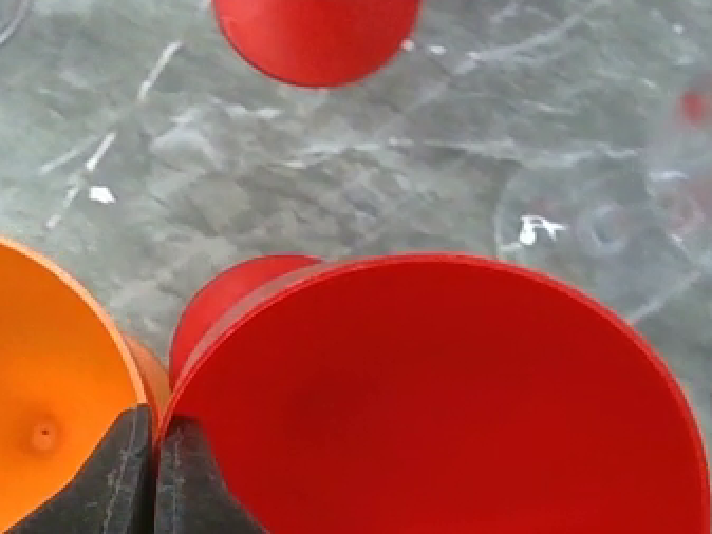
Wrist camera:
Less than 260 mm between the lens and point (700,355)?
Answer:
No
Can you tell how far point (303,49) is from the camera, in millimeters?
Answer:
333
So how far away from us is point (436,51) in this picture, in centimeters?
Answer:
34.3
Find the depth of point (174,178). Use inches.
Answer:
12.7
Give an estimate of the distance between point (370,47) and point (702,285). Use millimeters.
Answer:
145
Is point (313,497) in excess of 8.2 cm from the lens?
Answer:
Yes
